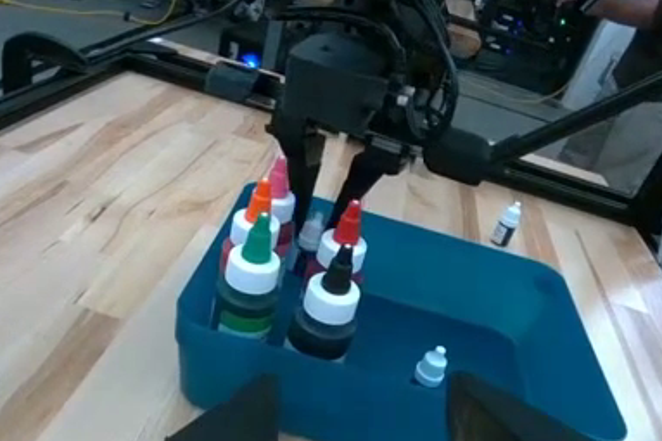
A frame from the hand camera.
Prompt: How far left or right of the fingertips is the tiny white cap located at [429, 372]?
Options: 60 mm to the left | 60 mm to the right
Response: 60 mm to the right

Prompt: Quick check: fingertips to the blue tray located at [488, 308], along the approach axis, how far?
Options: 339 mm | 196 mm | 66 mm | 113 mm
Response: 339 mm

Prompt: What's the horizontal offset of the blue tray from the tool tip in this view?
Options: 131 mm to the left | 131 mm to the right
Response: 131 mm to the right

Prompt: What is the forward (approach-axis) distance from the jaw tips to the tiny white cap located at [429, 372]?
Options: 72 mm | 125 mm | 219 mm | 41 mm
Response: 219 mm

